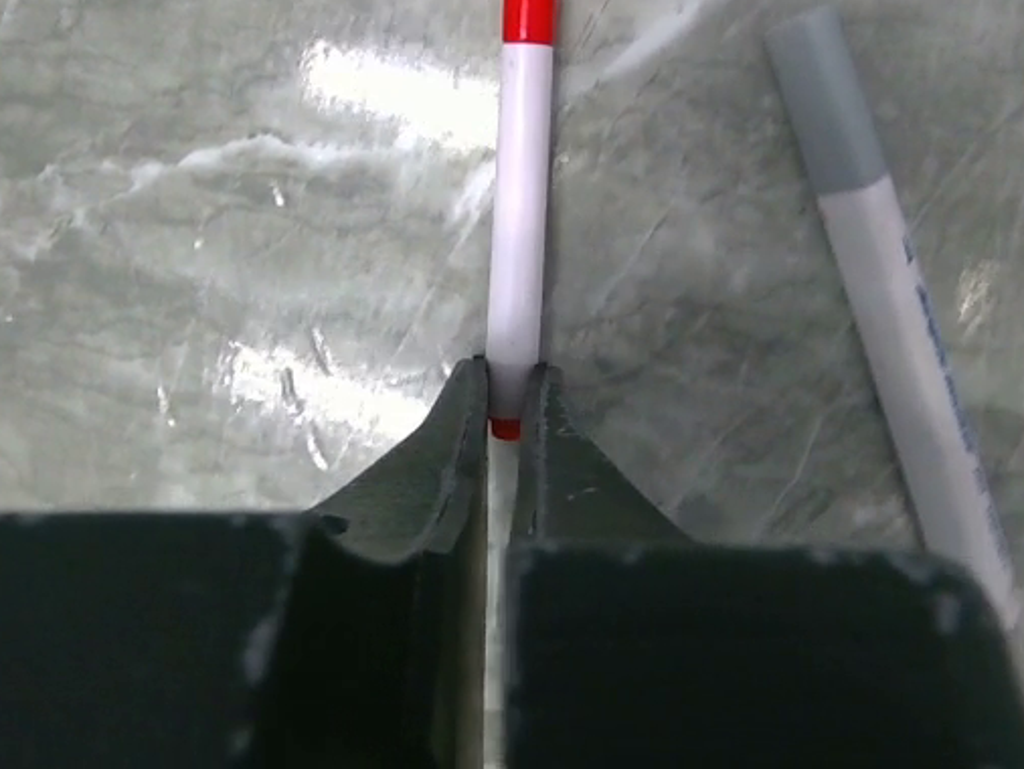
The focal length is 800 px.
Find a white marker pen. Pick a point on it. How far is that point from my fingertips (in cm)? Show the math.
Where the fingertips would meet: pixel (518, 382), depth ≈ 14.9 cm
White marker pen: pixel (816, 71), depth ≈ 13.5 cm
Ahead = object depth − fingertip depth = 13.5 − 14.9 = -1.4 cm
Right of the fingertips ≈ 5.1 cm
Down from the fingertips ≈ -5.5 cm
Straight-line distance = √(ahead² + right² + down²) = √((-1.4)² + 5.1² + (-5.5)²) = 7.6 cm
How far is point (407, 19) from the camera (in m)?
0.14
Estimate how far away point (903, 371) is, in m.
0.14
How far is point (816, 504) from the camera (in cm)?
15.4
